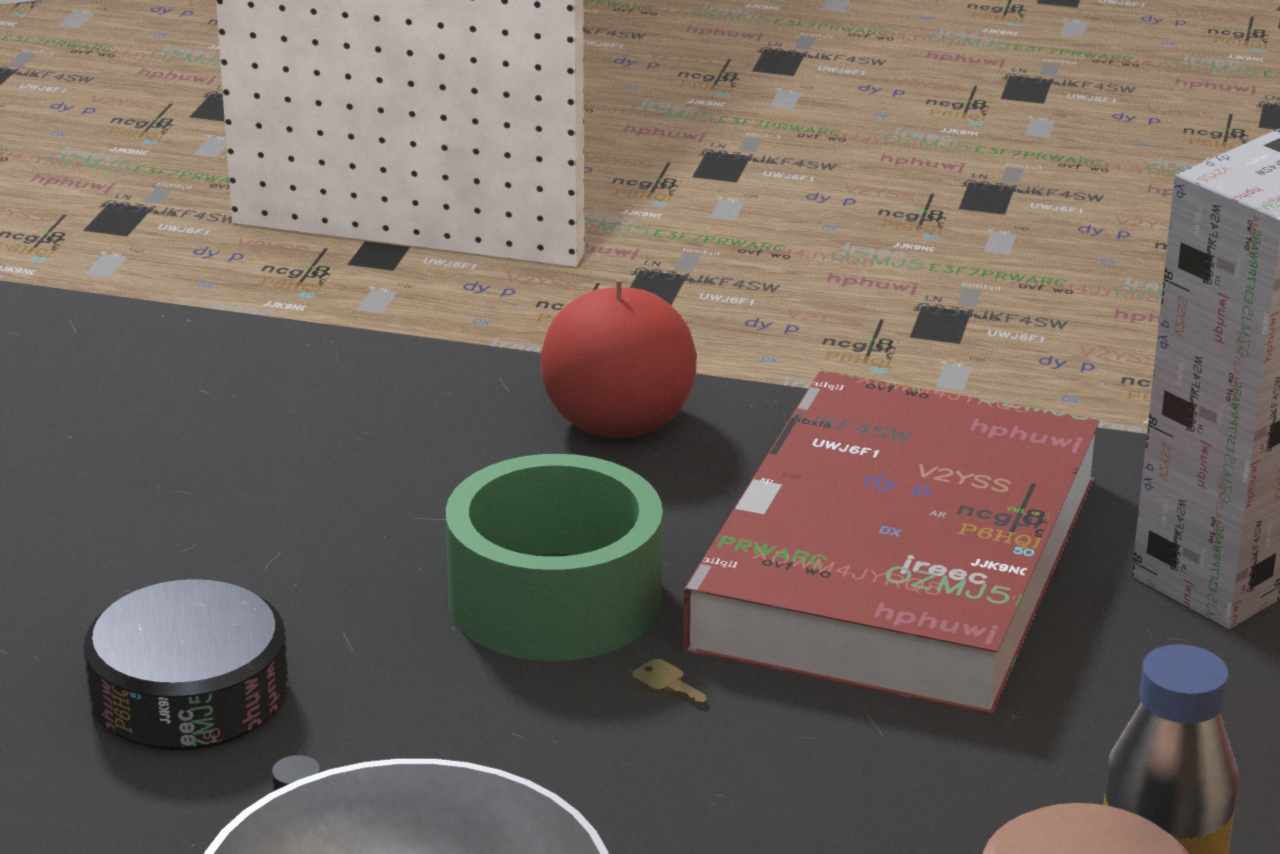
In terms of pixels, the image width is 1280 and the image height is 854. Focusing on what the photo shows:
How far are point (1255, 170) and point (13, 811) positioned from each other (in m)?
0.584

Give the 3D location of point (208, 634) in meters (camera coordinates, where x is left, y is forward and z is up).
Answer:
(0.183, 1.264, -0.088)

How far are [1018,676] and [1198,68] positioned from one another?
290.8 centimetres

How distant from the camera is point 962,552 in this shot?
1.324 meters

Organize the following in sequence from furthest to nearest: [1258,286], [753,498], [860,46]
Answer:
[860,46], [753,498], [1258,286]

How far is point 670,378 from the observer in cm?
143.9

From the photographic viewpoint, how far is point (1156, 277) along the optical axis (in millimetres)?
3554

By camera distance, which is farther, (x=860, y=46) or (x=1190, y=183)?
(x=860, y=46)

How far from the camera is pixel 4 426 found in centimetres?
148.0

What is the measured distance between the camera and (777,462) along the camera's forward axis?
1390 millimetres

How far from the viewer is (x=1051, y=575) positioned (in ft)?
4.487

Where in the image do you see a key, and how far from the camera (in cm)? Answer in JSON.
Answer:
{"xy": [665, 681], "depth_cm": 129.0}

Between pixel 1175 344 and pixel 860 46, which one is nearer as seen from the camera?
pixel 1175 344

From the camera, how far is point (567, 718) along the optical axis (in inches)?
50.10

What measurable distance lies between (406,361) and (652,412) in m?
0.161

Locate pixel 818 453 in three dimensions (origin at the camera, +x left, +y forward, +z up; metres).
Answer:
(-0.084, 1.397, -0.012)

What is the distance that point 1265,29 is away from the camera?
13.780 feet

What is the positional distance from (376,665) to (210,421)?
0.231 metres

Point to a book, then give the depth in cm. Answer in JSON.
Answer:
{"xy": [894, 541], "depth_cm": 133.2}
